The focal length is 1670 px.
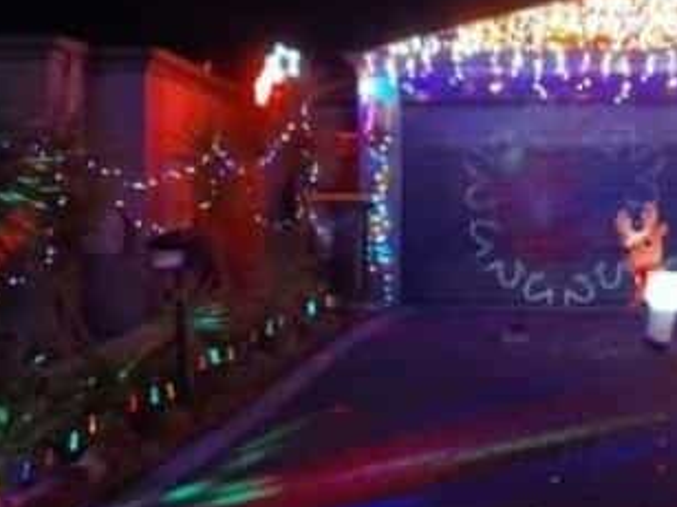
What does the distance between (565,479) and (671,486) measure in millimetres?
586

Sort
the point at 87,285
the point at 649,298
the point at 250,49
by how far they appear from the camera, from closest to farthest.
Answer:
the point at 649,298 → the point at 87,285 → the point at 250,49

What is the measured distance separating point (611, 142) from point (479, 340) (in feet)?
14.4

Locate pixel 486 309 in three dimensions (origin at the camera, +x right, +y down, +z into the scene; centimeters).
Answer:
(163, 62, 1839)

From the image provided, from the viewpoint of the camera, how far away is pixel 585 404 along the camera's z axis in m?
11.5

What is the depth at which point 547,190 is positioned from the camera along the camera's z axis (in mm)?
18806

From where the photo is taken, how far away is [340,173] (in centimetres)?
2009

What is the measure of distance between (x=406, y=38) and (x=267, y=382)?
657 centimetres

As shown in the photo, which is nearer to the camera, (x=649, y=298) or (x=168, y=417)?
(x=168, y=417)

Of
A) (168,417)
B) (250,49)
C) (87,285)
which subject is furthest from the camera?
(250,49)

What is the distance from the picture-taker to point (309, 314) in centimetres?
1549

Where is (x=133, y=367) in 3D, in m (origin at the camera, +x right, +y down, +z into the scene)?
(-1.31, 0.73, 11.01)

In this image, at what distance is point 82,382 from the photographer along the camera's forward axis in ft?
32.8

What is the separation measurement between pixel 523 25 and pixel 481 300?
3246 mm

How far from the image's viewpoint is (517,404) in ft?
38.0

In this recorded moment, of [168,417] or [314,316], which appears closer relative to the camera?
[168,417]

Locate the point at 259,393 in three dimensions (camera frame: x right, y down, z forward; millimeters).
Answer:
(-573, 1022, 12338)

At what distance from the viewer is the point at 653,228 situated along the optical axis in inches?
594

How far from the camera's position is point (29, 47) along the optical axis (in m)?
16.0

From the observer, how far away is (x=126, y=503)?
356 inches

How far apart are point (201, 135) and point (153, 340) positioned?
3594mm

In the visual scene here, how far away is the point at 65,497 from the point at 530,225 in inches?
430

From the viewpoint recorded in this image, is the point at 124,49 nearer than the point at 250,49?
Yes
